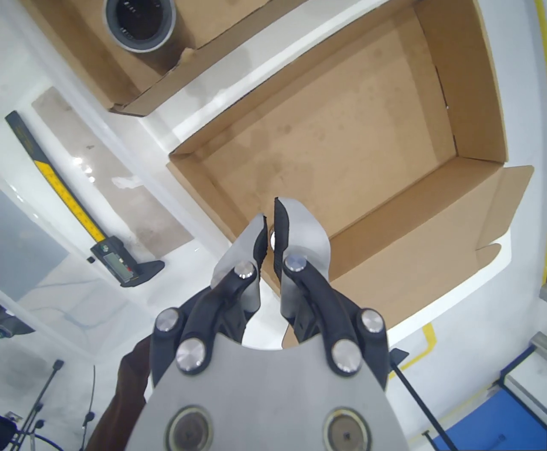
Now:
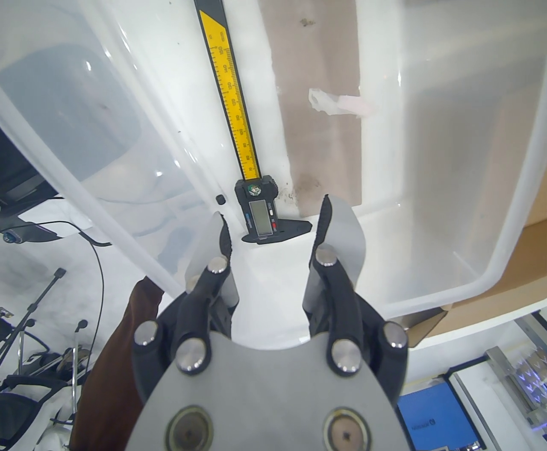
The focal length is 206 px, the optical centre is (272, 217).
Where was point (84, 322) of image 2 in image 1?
[91, 414]
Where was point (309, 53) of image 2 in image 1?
[100, 160]
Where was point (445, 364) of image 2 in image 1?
[493, 368]
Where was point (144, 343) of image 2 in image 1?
on the gripper
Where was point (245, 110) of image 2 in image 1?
[76, 201]
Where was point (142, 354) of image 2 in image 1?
on the gripper
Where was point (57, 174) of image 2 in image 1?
out of view
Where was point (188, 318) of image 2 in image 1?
on the gripper
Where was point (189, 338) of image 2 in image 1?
on the gripper
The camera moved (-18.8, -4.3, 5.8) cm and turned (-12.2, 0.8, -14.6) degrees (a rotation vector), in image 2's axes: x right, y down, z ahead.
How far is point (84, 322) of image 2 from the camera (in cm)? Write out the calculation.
Match in image 1: (91, 414)
Lens distortion: too large to triangulate
Depth by eye ≈ 144.9 cm
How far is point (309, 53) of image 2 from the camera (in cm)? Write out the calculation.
Match in image 1: (100, 160)
Lens distortion: too large to triangulate
Depth by eye ≈ 13.0 cm
